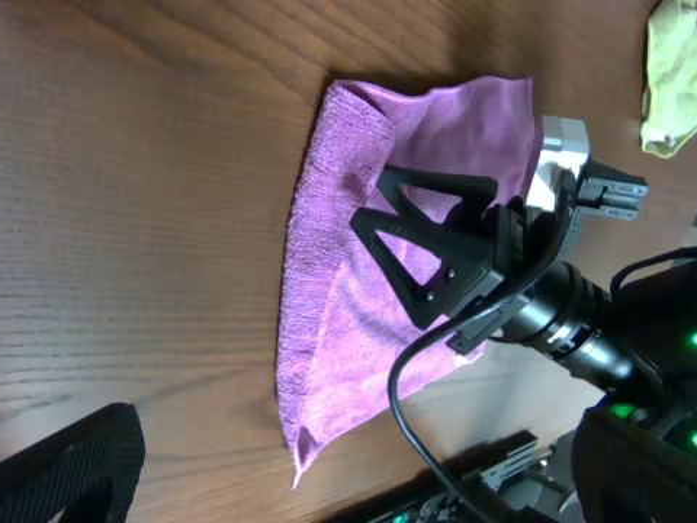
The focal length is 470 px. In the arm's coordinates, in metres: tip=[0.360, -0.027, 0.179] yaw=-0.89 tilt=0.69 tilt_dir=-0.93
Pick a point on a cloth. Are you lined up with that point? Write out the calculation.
Cloth: pixel (462, 130)
Going straight down, the gripper lands at: (97, 188)
Gap right in the picture: about 0.265 m
Gap up in the picture: about -0.005 m (measured parallel to the ground, though from here the point appears above the landing spot)
Picture right, in the arm's axes = (cos(yaw), sin(yaw)) = (cos(-0.89), sin(-0.89)) = (0.629, -0.777)
Picture up, in the arm's axes = (-sin(yaw), cos(yaw)) = (0.777, 0.629)
Move = gap right * picture right + gap up * picture up = 0.265 * (0.629, -0.777) + (-0.005) * (0.777, 0.629) = (0.163, -0.209) m
Goal = tip + move = (0.360, -0.027) + (0.163, -0.209) = (0.523, -0.236) m
Distance to move = sqrt(0.163^2 + (-0.209)^2) = 0.265 m
Lined up (within 0.02 m)? 0.265 >= 0.02, so no
